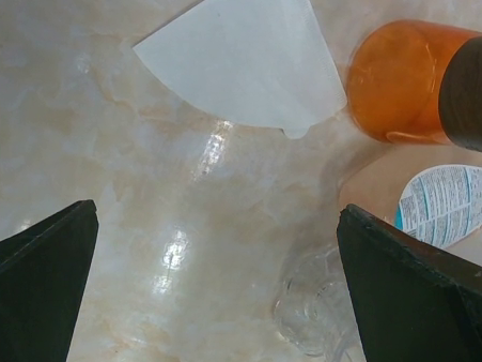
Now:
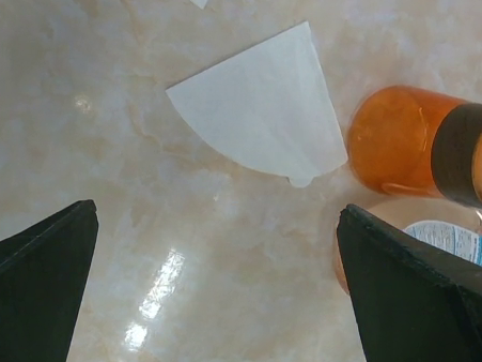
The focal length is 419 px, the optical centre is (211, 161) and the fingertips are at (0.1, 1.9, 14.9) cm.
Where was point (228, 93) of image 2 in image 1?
[204, 43]
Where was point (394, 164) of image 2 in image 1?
[399, 110]
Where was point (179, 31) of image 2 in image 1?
out of view
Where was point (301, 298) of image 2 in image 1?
[307, 251]
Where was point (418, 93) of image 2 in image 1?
[424, 28]
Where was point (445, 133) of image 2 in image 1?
[454, 73]
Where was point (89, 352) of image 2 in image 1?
[90, 331]
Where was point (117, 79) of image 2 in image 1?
[75, 42]
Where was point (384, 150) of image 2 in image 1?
[387, 95]
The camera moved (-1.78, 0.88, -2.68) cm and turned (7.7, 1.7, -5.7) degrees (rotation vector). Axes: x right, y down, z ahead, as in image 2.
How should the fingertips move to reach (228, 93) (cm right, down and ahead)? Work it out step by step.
In image 1: (204, 43)
Lens distortion: small
With the camera's turn undone = (204, 43) rotated by (-7.7, -1.7, 5.7) degrees = (201, 101)
Parallax in x = 201 - 228 = -27 px
Pixels from centre = 201 - 211 = -10 px
Depth = (focal length · move right - pixels from centre · move ahead) / parallax = (419 · (-1.78) - (-10) · (-2.68)) / (-27) = (-745.82 - 26.8) / (-27) = -772.62 / (-27) = 28.6 cm
Right of the camera = (x - centre x) · depth / focal length = (228 - 211) · 28.6 / 419 = 1.2 cm
Down from the camera = (y - centre y) · depth / focal length = (93 - 161) · 28.6 / 419 = -4.6 cm
From the fingertips = (right, down, depth) - fingertips = (1.2, -4.6, 28.6) - (0.1, 1.9, 14.9) = (1.1, -6.5, 13.7) cm
Between the fingers? no
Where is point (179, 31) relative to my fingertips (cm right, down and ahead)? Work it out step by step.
In image 1: out of view, so can't triangulate
Depth by eye ≈ 27.4 cm
Right of the camera = (x - centre x) · depth / focal length = (179 - 211) · 27.4 / 419 = -2.1 cm
Down from the camera = (y - centre y) · depth / focal length = (31 - 161) · 27.4 / 419 = -8.5 cm
From the fingertips = (right, down, depth) - fingertips = (-2.1, -8.5, 27.4) - (0.1, 1.9, 14.9) = (-2.2, -10.4, 12.5) cm
Between the fingers? no
